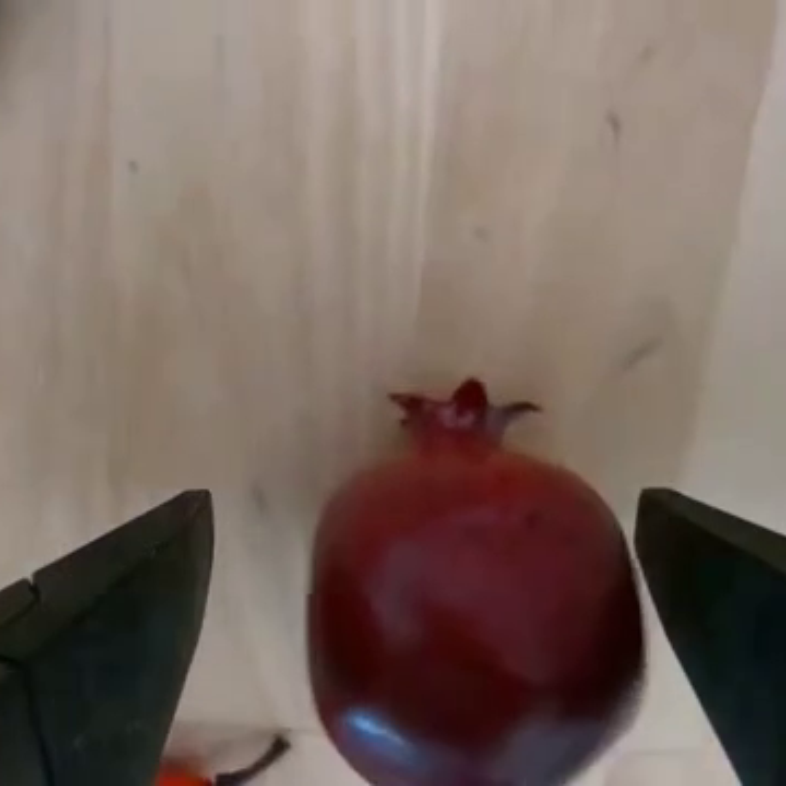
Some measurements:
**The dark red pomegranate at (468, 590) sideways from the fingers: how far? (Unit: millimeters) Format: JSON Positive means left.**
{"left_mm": -3}

